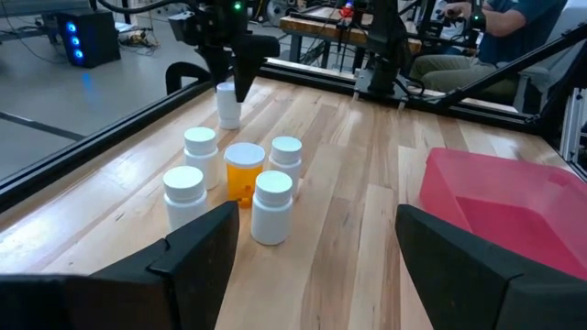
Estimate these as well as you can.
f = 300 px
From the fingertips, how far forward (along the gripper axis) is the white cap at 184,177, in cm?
about 15.9 centimeters
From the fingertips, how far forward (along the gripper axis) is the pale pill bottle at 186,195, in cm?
about 14.7 centimeters
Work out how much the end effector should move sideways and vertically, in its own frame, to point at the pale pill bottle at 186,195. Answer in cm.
10.9 centimeters left / 6.0 centimeters down
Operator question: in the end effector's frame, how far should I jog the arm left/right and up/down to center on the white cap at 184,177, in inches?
4.5 inches left / 1.9 inches down
